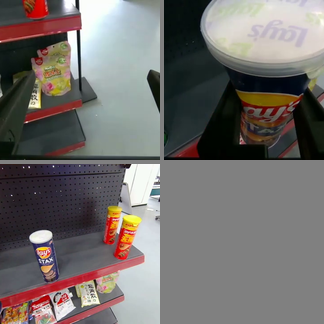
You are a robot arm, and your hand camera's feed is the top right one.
Prompt: Now find how far pixel column 185, row 24 is from pixel column 218, row 83. Measure in meters. Tell me briefly.
Response: I'd say 0.215 meters.

Prompt: What is the distance between pixel column 199, row 107 and pixel column 169, row 145, measured point to point in meters? Tell me briefly.
Response: Roughly 0.097 meters.

Prompt: depth check: pixel column 174, row 140 beyond pixel column 199, row 107? (yes/no)
Response: no

Prompt: Tell me how far into the scene pixel column 218, row 83 sits, measured from the camera. Measure in meters. Tell me briefly.
Response: I'd estimate 0.399 meters.

Prompt: how far away is pixel column 174, row 117 from the camera in this shot
Measure in meters. Tell me briefly.
Response: Somewhere near 0.334 meters.

Prompt: what depth is pixel column 185, row 24 at
Measure in meters. Tell me briefly.
Response: Approximately 0.449 meters.

Prompt: Pixel column 169, row 145 — depth in meters? Tell me briefly.
Response: 0.289 meters.

Prompt: Estimate depth: pixel column 323, row 80. Measure in meters. Tell me briefly.
Response: Approximately 1.574 meters.

